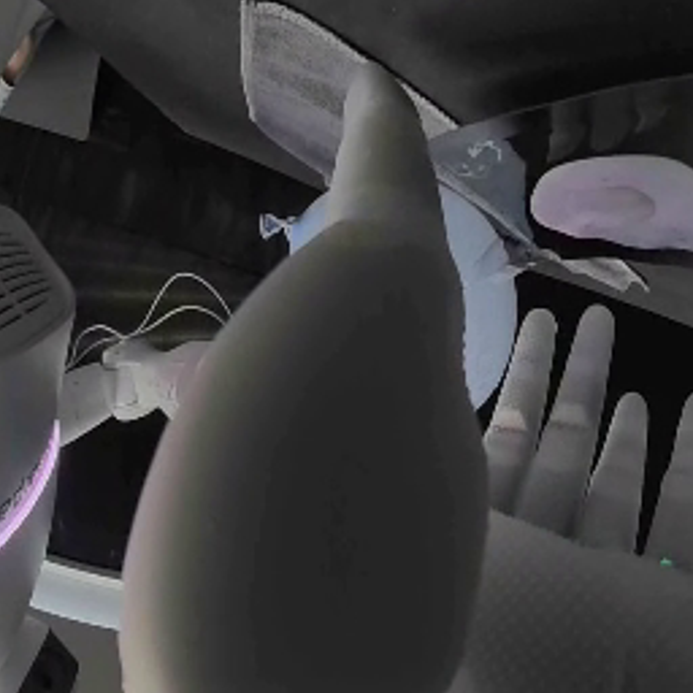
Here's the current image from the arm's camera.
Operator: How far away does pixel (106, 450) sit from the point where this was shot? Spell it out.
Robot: one hundred thirty-eight centimetres
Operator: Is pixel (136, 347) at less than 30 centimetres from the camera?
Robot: no
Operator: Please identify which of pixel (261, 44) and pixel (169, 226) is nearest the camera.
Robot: pixel (261, 44)
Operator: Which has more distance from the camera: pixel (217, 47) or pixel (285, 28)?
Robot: pixel (217, 47)
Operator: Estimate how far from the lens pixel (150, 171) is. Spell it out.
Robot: one hundred twenty-two centimetres
